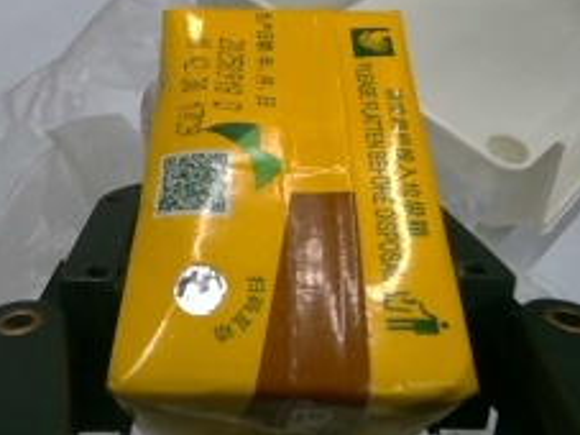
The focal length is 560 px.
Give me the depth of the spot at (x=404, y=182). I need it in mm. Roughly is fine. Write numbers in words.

Eighty-one millimetres.

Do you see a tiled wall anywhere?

No.

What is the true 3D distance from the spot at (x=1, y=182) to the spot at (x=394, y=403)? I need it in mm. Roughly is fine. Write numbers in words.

Two hundred sixty-six millimetres.

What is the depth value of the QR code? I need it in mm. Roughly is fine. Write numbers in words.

Seventy-six millimetres.

